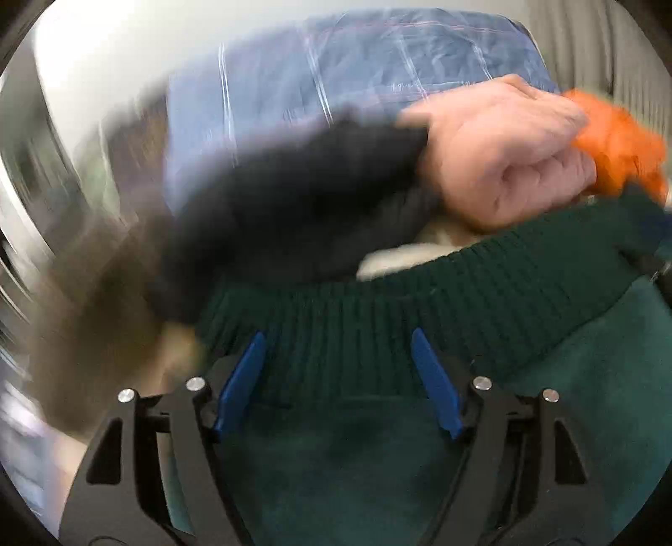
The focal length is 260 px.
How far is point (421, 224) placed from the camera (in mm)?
169

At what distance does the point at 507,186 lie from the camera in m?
0.151

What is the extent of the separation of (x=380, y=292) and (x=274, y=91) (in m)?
0.802

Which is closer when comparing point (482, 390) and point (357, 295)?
point (482, 390)

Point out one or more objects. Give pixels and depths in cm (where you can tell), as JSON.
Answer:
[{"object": "ribbed hem", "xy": [441, 303], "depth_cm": 12.4}, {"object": "blue checked cover", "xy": [357, 71], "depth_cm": 64.3}, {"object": "dark green sweater", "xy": [377, 441]}]

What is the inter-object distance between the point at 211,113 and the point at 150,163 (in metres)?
0.310

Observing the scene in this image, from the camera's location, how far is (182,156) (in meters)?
0.679

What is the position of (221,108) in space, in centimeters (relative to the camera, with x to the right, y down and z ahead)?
(-37.2, -51.8, 66.7)

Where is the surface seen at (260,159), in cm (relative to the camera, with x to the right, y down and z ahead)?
(-4.7, -6.6, 14.6)

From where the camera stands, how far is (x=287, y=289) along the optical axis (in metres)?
0.150

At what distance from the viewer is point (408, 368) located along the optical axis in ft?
0.338

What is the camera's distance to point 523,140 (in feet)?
0.446

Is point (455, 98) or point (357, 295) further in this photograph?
point (455, 98)

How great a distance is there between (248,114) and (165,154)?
0.335m

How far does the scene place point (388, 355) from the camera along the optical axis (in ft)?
0.360

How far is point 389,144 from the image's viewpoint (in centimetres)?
17.1

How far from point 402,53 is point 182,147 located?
0.793 m

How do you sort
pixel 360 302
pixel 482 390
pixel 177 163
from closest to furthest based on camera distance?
pixel 482 390, pixel 360 302, pixel 177 163
